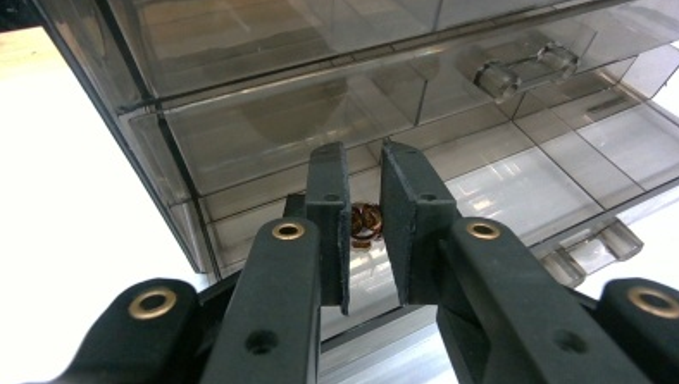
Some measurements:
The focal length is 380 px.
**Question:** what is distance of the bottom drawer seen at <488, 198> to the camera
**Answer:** Around 156 millimetres.

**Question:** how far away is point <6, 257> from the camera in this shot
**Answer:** Around 138 millimetres.

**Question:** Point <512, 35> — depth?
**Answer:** Around 114 millimetres.

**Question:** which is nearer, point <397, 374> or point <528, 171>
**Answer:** Point <397, 374>.

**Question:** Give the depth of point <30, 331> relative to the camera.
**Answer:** Around 121 millimetres.

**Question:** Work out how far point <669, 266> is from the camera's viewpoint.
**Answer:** Around 140 millimetres.

